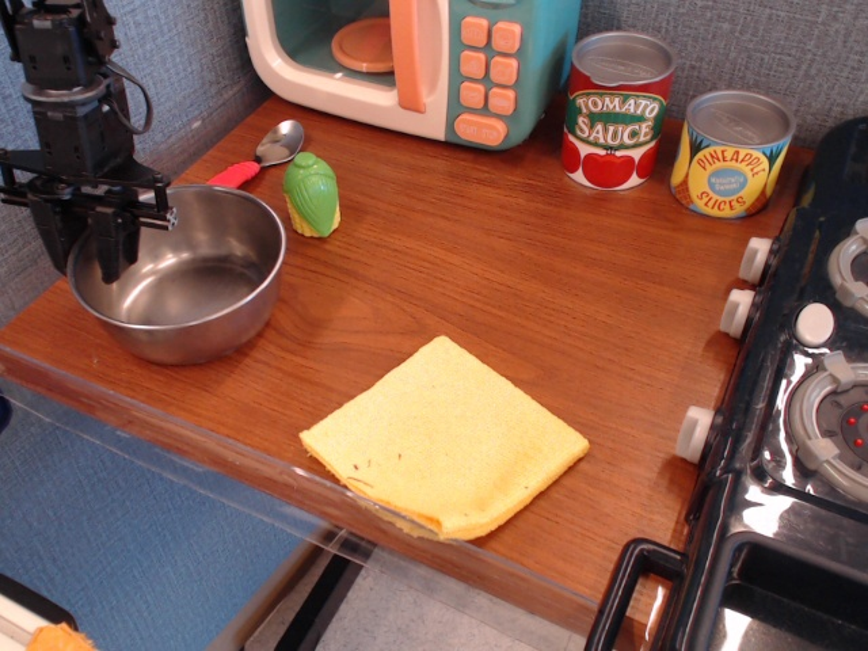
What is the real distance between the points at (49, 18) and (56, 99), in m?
0.04
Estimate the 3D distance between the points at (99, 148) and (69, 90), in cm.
3.5
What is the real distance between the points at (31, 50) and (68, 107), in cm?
3.0
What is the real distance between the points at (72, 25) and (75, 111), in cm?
4.2
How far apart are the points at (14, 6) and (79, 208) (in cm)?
10.6
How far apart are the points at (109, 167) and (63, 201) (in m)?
0.04
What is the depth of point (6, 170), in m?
0.46
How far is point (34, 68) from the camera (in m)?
0.40
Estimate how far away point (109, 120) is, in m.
0.44
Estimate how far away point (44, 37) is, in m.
0.40
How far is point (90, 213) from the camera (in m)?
0.46
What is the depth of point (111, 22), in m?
0.43
